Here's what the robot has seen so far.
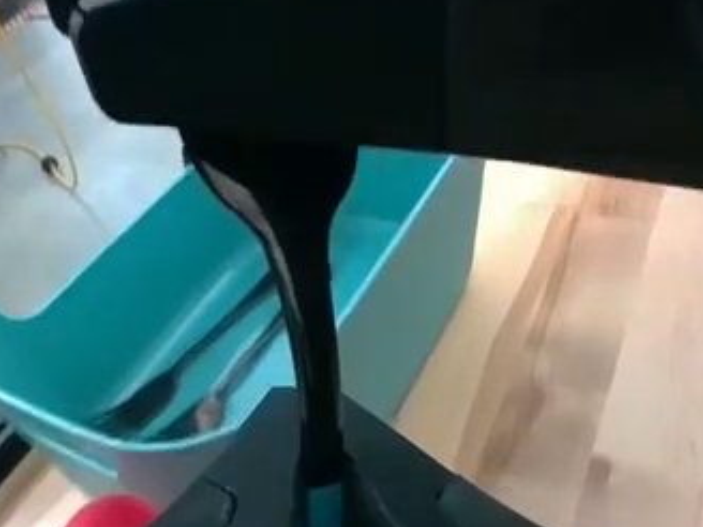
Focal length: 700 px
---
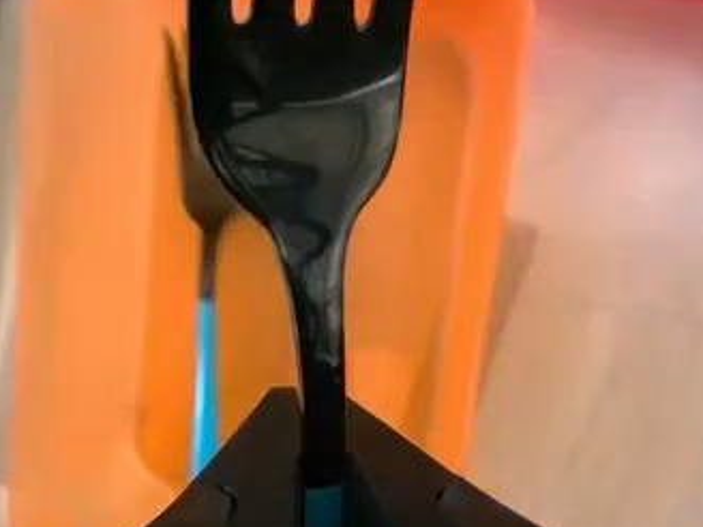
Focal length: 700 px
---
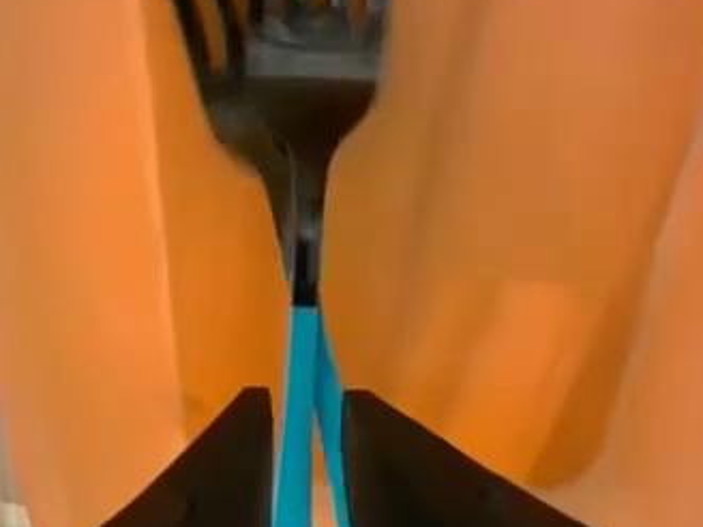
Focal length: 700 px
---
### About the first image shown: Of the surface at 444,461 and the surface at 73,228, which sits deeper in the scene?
surface at 73,228

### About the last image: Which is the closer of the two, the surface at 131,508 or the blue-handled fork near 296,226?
surface at 131,508

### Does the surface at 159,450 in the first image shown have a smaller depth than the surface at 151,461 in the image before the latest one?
Yes

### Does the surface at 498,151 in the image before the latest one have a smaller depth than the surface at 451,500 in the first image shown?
No

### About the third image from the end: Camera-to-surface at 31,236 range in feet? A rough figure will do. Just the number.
7

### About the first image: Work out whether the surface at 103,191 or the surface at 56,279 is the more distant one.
surface at 103,191

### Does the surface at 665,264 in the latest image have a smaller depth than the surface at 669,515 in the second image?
Yes

